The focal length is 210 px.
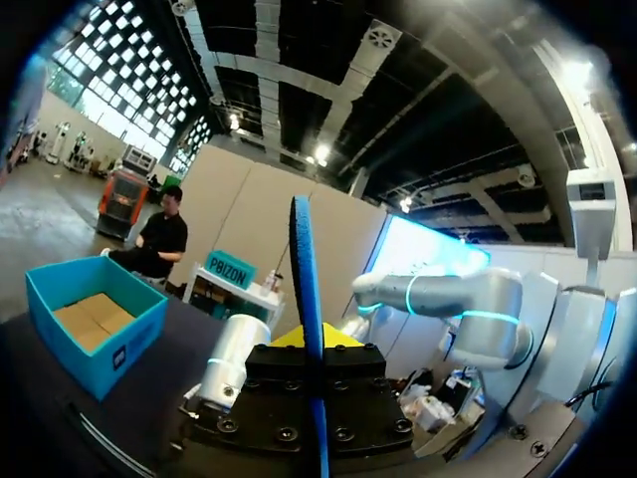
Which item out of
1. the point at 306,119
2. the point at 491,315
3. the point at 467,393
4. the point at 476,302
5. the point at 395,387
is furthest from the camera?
the point at 306,119

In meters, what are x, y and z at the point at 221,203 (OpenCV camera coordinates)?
(-1.051, -0.447, 2.131)

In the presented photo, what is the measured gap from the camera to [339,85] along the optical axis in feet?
12.566

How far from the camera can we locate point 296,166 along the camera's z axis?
746.4cm

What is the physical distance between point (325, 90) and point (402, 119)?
78.29 inches

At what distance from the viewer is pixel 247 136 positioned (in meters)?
6.797

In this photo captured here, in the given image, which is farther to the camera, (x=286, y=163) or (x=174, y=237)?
(x=286, y=163)

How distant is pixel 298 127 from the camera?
19.761ft

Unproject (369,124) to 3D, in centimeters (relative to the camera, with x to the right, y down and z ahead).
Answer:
(140.4, -314.9, 480.6)

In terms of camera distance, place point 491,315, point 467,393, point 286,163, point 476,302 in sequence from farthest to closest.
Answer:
point 286,163 > point 467,393 > point 476,302 > point 491,315

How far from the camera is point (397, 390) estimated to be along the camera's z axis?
1.923m

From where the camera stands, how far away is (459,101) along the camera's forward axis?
9.248 ft

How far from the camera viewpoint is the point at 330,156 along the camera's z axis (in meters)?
6.703

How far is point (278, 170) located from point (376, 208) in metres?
1.130

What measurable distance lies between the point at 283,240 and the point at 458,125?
15.069 ft

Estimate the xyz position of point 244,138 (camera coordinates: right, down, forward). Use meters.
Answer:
(-2.766, -4.027, 7.010)

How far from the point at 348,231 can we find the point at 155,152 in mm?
6790

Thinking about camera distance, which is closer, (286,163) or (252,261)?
(252,261)

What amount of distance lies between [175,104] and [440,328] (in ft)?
29.141

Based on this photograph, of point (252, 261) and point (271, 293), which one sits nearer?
point (271, 293)

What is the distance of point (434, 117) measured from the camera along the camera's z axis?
3.563 metres

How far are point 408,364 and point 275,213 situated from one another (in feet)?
8.349

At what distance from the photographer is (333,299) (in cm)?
210.0
